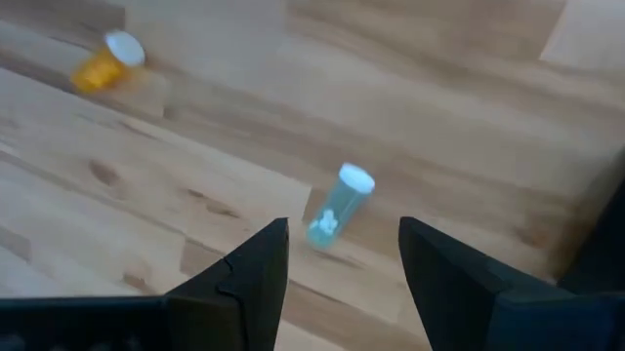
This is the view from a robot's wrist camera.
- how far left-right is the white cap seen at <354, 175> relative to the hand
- 2 cm right
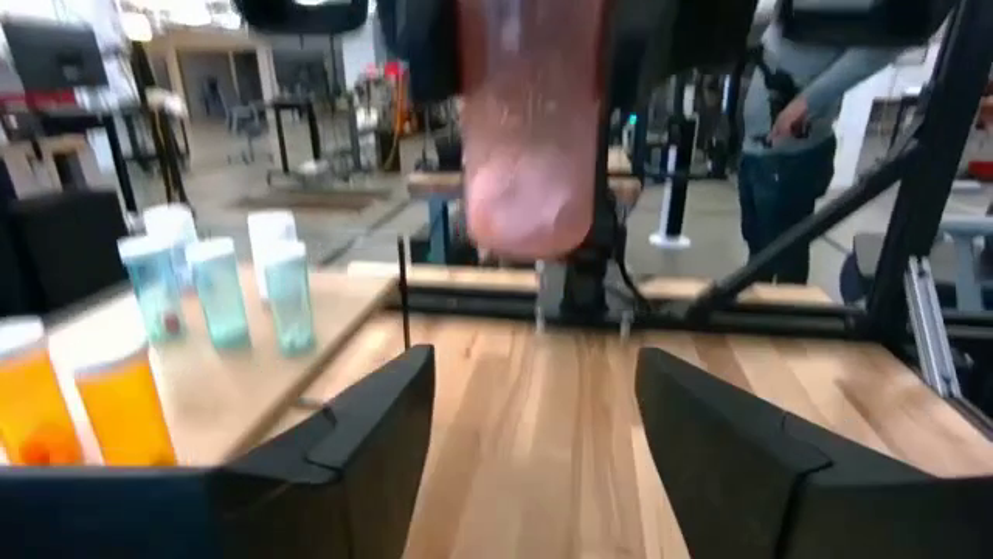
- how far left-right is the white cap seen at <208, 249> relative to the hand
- 18 cm left
